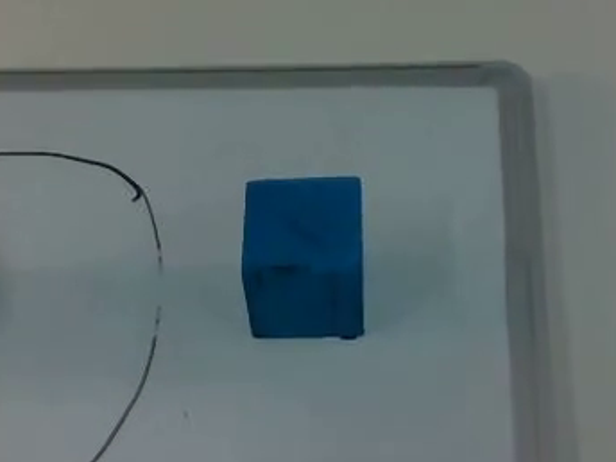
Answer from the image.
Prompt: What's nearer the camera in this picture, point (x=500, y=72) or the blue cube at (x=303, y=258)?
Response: the blue cube at (x=303, y=258)

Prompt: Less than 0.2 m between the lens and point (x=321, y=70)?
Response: no

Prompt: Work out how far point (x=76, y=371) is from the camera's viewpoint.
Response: 472 mm

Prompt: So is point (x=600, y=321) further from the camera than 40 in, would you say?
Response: no

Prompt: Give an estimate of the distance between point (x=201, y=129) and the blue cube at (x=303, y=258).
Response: 147 mm

